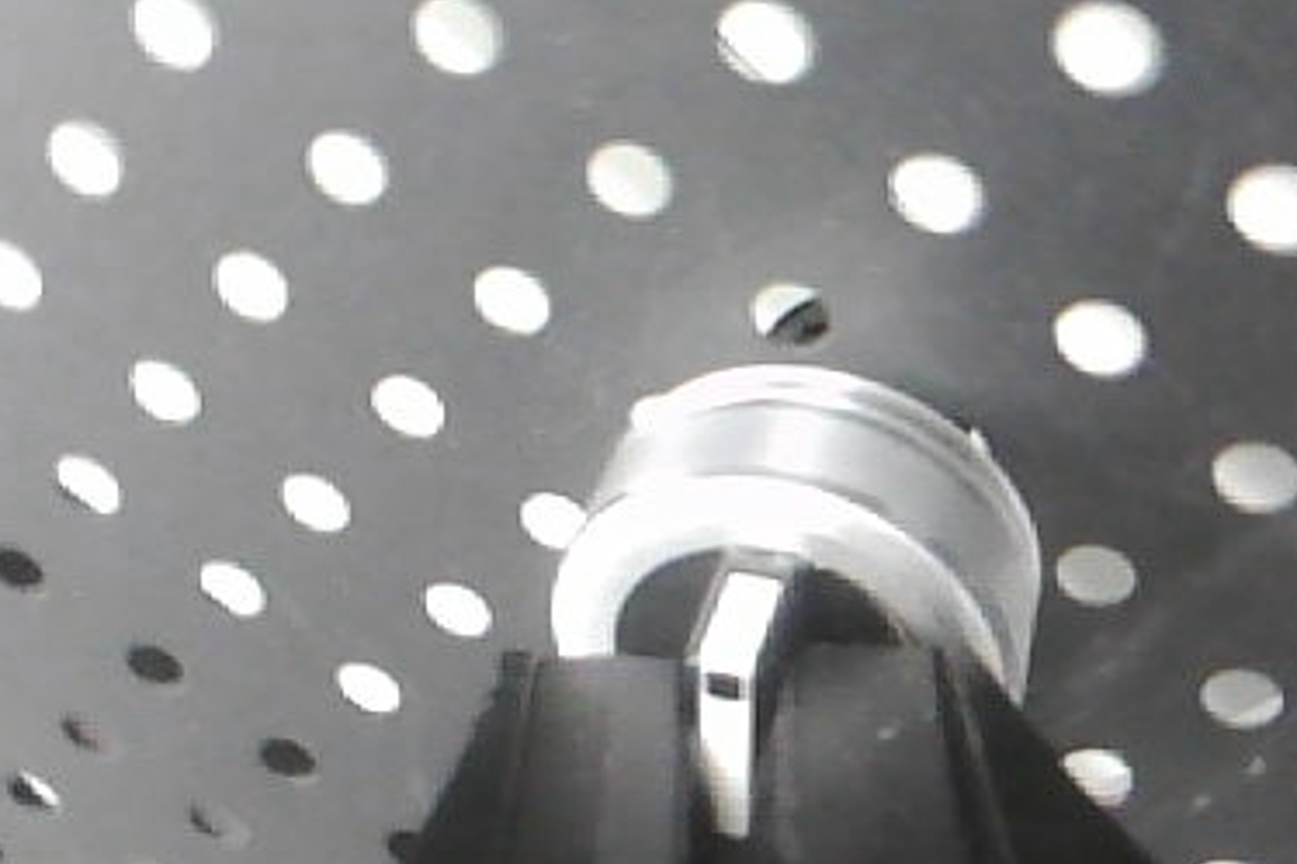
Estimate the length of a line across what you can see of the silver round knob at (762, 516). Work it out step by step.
Physical size ≈ 3.6 cm
Opposite edges: (589, 500), (1038, 544)
Size in the image = √((1038 - 589)² + (544 - 500)²) = 451 px
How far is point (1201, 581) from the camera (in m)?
0.141
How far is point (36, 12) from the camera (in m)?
0.136
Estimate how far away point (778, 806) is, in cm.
9.4
